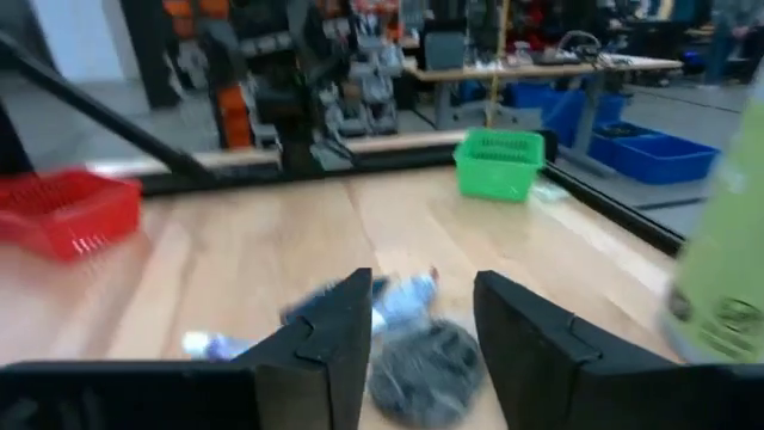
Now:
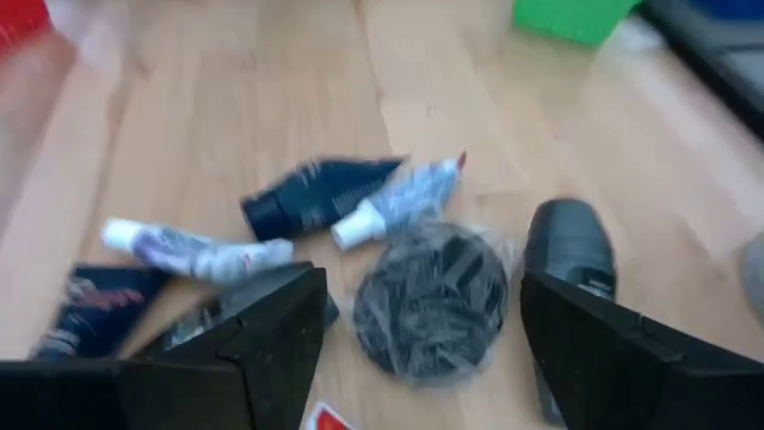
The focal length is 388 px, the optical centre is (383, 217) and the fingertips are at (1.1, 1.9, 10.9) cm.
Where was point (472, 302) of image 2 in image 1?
[453, 358]
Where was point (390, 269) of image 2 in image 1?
[393, 346]
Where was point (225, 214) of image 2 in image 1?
[267, 328]
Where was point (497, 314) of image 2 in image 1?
[475, 371]
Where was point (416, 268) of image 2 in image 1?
[410, 341]
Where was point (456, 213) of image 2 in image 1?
[437, 311]
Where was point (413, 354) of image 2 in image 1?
[415, 396]
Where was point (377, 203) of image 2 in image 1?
[378, 307]
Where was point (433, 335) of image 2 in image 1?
[428, 382]
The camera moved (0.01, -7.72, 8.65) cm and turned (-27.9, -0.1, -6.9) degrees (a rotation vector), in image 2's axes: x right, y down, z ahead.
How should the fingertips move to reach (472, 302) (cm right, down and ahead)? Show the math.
Match in image 1: (453, 358)
Lens distortion: small
Without the rotation = (453, 358) rotated by (27.9, 0.1, 6.9) degrees = (444, 170)
Parallax in y = 170 - 302 = -132 px
Pixels from centre = 170 - 217 = -47 px
Depth = (focal length × move down - pixels from centre × move ahead) / parallax = (388 × (-7.72) - (-47) × 8.65) / (-132) = (-2995.36 - (-406.55)) / (-132) = -2588.81 / (-132) = 19.6 cm
Right of the camera = (x - centre x) × depth / focal length = (472 - 383) × 19.6 / 388 = 4.5 cm
Down from the camera = (y - centre y) × depth / focal length = (302 - 217) × 19.6 / 388 = 4.3 cm
Offset = (right, down, depth) - fingertips = (4.5, 4.3, 19.6) - (1.1, 1.9, 10.9) = (3.4, 2.4, 8.7) cm
Between the fingers? no
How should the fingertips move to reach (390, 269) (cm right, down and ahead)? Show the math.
Match in image 1: (393, 346)
Lens distortion: small
Without the rotation = (393, 346) rotated by (27.9, 0.1, 6.9) degrees = (390, 153)
Parallax in y = 153 - 269 = -116 px
Pixels from centre = 153 - 217 = -64 px
Depth = (focal length × move down - pixels from centre × move ahead) / parallax = (388 × (-7.72) - (-64) × 8.65) / (-116) = (-2995.36 - (-553.6)) / (-116) = -2441.76 / (-116) = 21.0 cm
Right of the camera = (x - centre x) × depth / focal length = (390 - 383) × 21.0 / 388 = 0.4 cm
Down from the camera = (y - centre y) × depth / focal length = (269 - 217) × 21.0 / 388 = 2.8 cm
Offset = (right, down, depth) - fingertips = (0.4, 2.8, 21.0) - (1.1, 1.9, 10.9) = (-0.7, 0.9, 10.1) cm
Between the fingers? no
